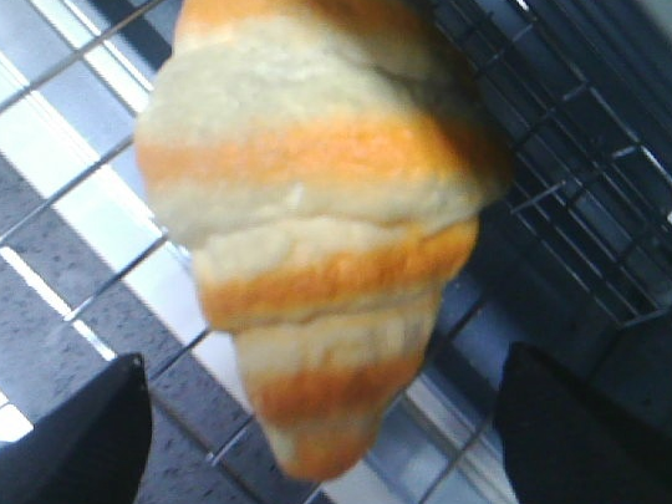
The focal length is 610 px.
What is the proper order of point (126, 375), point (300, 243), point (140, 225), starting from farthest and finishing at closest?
point (140, 225) > point (300, 243) > point (126, 375)

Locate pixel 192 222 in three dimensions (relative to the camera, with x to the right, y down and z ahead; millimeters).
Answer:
(-29, -6, 124)

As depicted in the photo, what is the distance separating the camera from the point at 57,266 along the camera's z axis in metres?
0.20

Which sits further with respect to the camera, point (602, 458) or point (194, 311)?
point (194, 311)

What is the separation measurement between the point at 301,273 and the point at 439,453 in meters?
0.11

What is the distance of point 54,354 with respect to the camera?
0.20m

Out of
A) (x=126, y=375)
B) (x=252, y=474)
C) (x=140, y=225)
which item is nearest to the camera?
(x=126, y=375)

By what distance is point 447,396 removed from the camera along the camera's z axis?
204mm

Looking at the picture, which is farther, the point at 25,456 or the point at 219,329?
the point at 219,329

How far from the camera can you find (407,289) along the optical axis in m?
0.13

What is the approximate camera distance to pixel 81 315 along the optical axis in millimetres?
205

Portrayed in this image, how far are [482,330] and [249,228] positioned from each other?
0.12m

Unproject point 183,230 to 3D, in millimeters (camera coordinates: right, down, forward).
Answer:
(-32, -4, 126)

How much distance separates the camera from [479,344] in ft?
0.70

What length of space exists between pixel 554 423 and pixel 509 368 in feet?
0.06

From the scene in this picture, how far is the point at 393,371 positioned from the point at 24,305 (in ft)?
0.43

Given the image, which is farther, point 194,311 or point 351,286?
point 194,311

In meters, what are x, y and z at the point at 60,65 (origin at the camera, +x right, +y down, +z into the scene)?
(-0.081, -0.055, 0.178)

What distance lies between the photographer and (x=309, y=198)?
4.74 inches

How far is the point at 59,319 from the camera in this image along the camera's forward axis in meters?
0.20

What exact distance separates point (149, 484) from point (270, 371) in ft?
0.34

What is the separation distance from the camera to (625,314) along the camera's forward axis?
0.24 m
